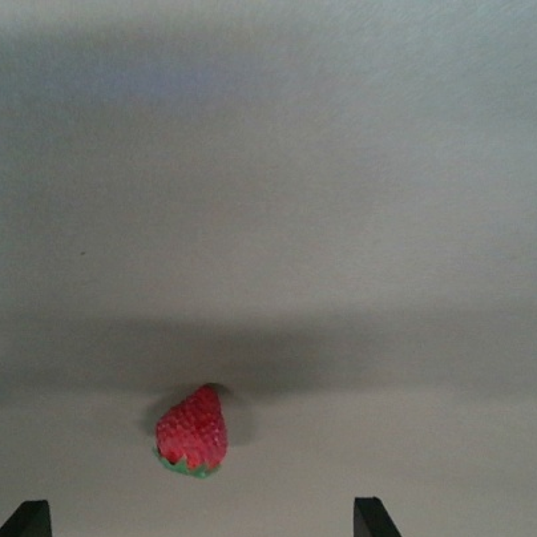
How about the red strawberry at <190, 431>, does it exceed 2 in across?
no

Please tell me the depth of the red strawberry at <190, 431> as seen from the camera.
about 8.4 in

